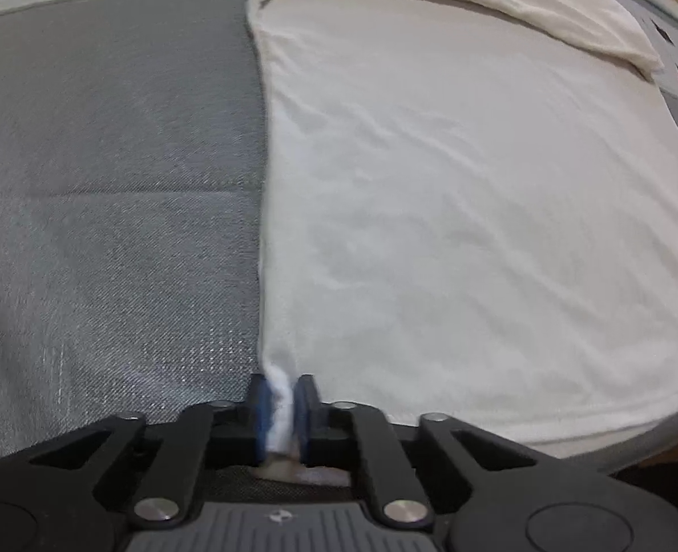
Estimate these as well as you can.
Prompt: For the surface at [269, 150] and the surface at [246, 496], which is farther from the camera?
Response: surface at [269, 150]

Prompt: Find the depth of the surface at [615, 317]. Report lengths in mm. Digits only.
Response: 222

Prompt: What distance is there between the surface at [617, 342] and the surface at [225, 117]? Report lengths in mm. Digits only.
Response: 263

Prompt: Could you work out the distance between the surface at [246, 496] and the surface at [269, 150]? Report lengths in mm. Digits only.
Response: 164

